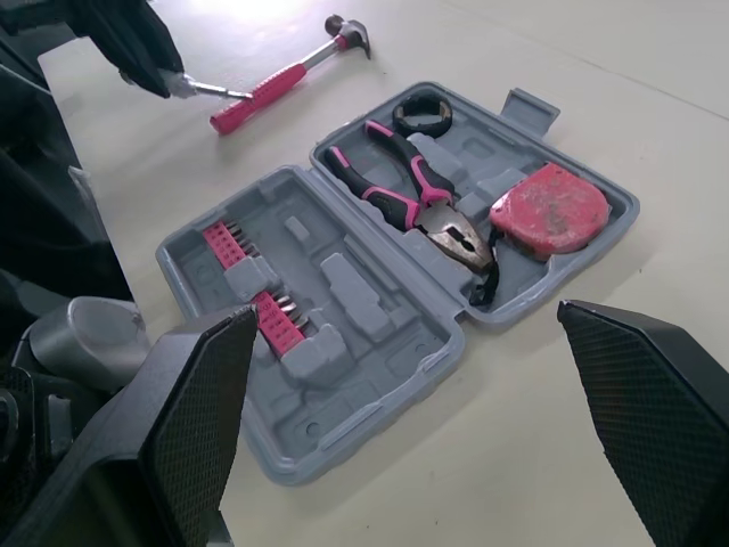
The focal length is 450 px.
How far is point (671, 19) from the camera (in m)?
0.381
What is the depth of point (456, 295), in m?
0.246
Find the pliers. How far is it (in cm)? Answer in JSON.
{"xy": [434, 215], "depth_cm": 28.2}
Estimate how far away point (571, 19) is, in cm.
41.2
